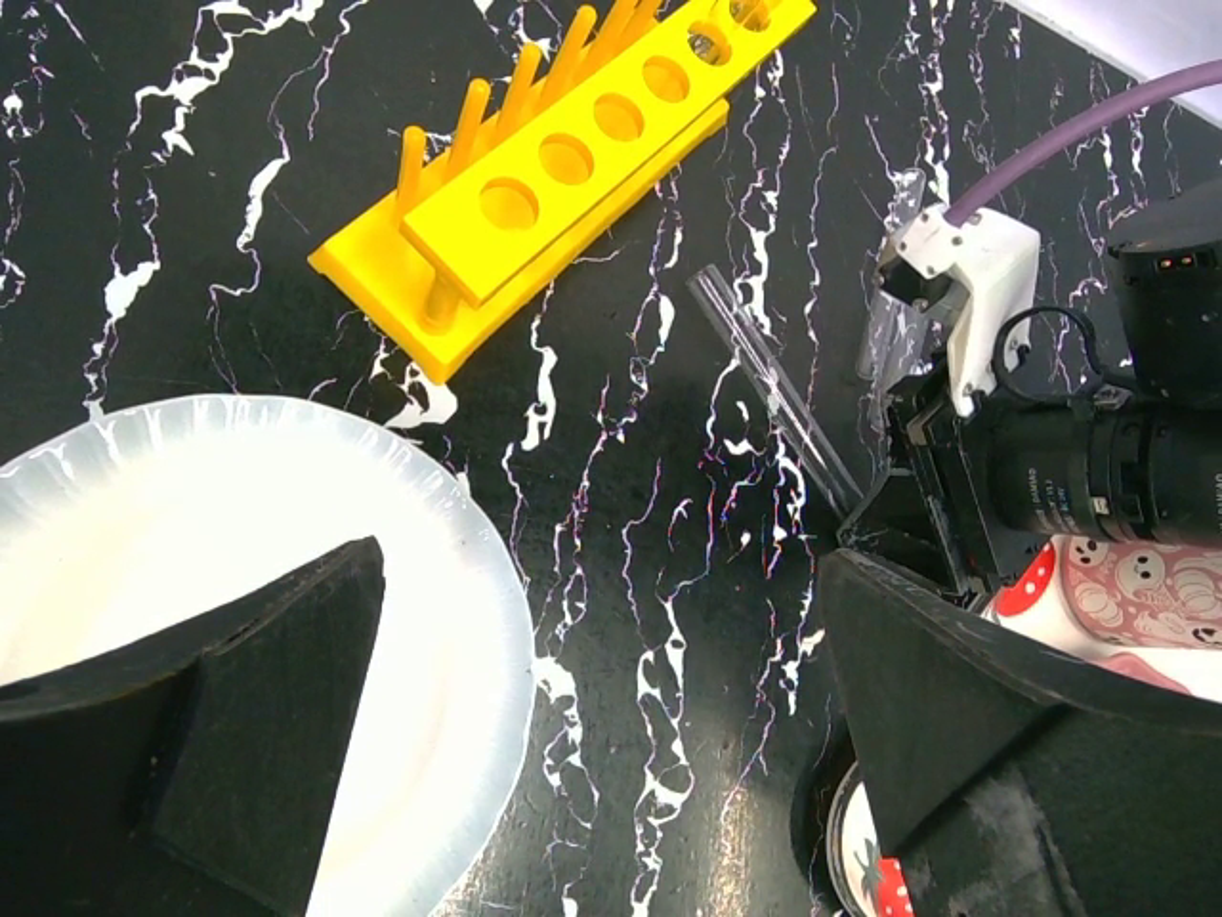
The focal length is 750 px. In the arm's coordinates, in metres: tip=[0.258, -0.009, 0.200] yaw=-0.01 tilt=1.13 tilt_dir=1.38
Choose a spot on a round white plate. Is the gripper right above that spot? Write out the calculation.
Round white plate: pixel (159, 511)
Going straight down, the gripper lands at: (459, 596)
Error right in the image ≈ -0.109 m
Error up in the image ≈ 0.027 m
Image right, in the arm's axes = (cos(yaw), sin(yaw)) = (cos(-0.01), sin(-0.01)) = (1.000, -0.010)
Image up, in the arm's axes = (-sin(yaw), cos(yaw)) = (0.010, 1.000)
Move = error right * image right + error up * image up = -0.109 * (1.000, -0.010) + 0.027 * (0.010, 1.000) = (-0.109, 0.028) m
New position = tip + move = (0.258, -0.009) + (-0.109, 0.028) = (0.149, 0.019) m
Distance to move = sqrt((-0.109)^2 + 0.028^2) = 0.113 m
Lined up (within 0.02 m)? 0.113 >= 0.02, so no
